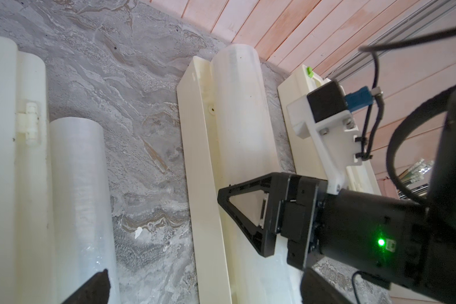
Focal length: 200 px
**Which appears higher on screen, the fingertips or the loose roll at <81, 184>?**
The loose roll at <81, 184> is higher in the photo.

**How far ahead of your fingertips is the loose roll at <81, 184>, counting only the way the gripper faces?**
Only counting the approach direction, the loose roll at <81, 184> is forward of the fingertip plane by 8.6 cm.

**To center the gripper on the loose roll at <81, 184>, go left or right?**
To bring the tool in line with the loose roll at <81, 184>, nudge it left.

